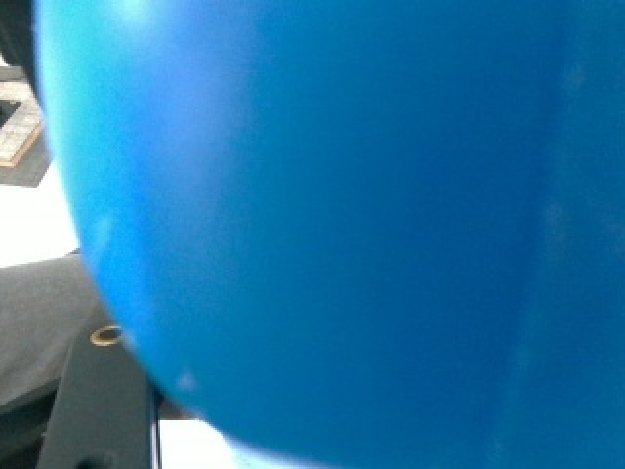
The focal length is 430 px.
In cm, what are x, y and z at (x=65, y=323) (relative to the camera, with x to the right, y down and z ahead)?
(-23.0, 8.3, 38.0)

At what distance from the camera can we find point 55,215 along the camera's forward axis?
3.869ft

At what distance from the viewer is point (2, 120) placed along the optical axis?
1410 millimetres

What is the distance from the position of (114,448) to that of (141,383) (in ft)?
0.046

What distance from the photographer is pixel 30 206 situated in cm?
118.9

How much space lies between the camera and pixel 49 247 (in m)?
1.100

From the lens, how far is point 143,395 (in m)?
0.072

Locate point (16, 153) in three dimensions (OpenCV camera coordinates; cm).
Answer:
(-96.1, -26.4, 131.7)

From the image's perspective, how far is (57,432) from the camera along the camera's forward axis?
0.064 metres

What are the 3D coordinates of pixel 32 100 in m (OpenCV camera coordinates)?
(-1.033, -0.494, 1.497)

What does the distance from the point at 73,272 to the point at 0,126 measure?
135.1cm

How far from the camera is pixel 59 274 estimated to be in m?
0.404

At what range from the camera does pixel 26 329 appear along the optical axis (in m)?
0.365

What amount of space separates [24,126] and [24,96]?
186 millimetres

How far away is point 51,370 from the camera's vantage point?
361mm
